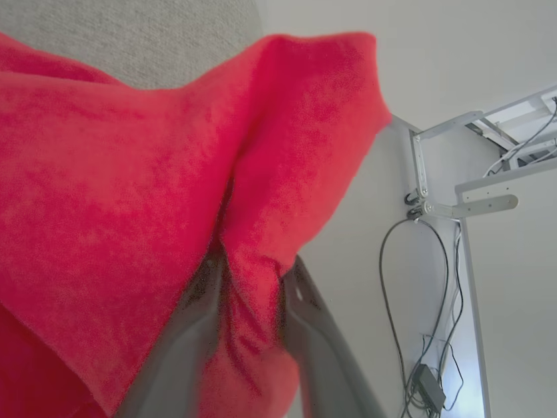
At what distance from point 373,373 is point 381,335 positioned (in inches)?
3.21

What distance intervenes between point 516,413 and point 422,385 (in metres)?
0.262

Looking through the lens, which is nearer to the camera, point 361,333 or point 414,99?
point 361,333

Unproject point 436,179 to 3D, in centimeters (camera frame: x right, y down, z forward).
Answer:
(48.4, -9.0, 105.9)

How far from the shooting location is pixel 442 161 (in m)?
1.120

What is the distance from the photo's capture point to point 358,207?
798mm

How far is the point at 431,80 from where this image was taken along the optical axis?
0.862 metres

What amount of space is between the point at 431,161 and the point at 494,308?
44.6 centimetres

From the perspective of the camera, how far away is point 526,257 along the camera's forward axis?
0.846m

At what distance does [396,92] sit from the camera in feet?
2.939

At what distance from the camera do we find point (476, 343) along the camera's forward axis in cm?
99.1

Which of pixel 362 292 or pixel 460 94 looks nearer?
pixel 362 292

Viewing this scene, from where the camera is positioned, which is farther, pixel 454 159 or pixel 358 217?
pixel 454 159

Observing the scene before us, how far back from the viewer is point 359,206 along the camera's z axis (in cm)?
80.3

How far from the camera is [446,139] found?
1.184 m

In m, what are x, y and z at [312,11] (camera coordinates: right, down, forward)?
(0.062, -0.362, 0.603)

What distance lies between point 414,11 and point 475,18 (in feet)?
0.463

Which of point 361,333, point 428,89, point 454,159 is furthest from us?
point 454,159

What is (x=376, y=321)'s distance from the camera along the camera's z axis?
74.2 centimetres

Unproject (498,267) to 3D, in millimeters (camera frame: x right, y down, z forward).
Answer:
(558, 149, 888)

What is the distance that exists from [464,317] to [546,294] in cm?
22.5

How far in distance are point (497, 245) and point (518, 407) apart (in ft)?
1.269

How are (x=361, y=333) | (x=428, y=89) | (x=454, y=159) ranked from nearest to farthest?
(x=361, y=333) → (x=428, y=89) → (x=454, y=159)
